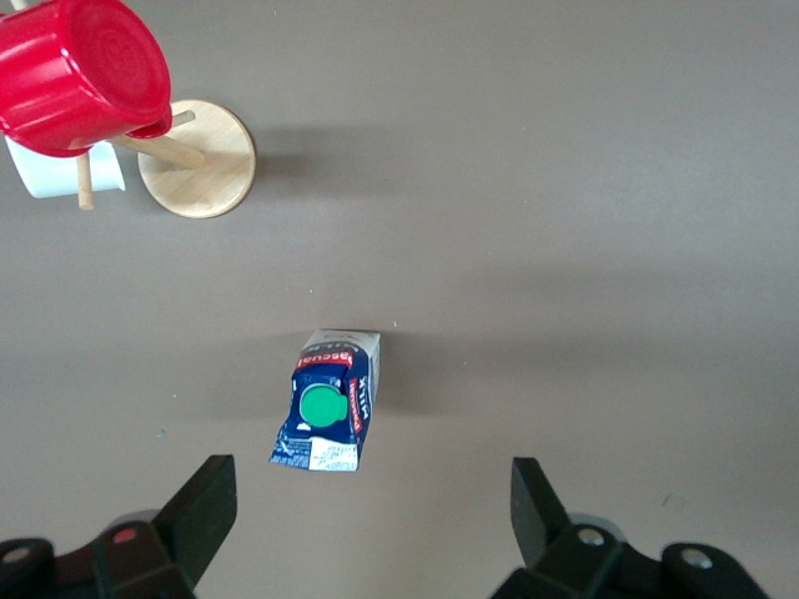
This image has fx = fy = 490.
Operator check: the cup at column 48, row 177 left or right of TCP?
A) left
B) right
A) left
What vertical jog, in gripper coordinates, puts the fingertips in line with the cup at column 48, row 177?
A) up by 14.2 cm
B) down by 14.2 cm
A) up by 14.2 cm
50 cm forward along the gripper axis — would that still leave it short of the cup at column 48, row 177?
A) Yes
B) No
B) No
